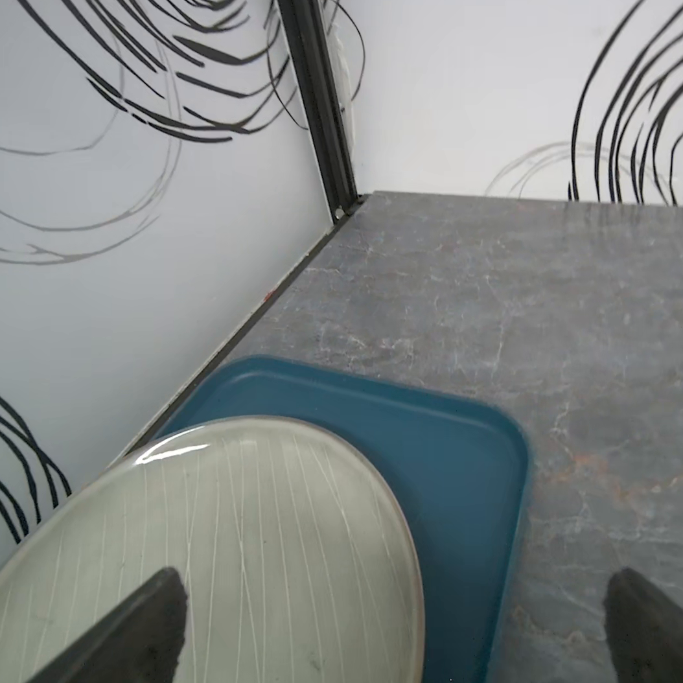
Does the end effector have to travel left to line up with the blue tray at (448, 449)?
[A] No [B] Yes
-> A
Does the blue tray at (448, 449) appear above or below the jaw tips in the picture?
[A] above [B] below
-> A
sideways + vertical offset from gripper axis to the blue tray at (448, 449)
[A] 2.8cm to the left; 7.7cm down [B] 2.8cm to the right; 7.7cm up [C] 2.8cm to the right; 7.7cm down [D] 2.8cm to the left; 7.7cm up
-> C
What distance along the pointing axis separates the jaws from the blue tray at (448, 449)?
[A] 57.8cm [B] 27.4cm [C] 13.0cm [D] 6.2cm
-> C
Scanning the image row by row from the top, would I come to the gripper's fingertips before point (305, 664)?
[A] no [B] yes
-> B
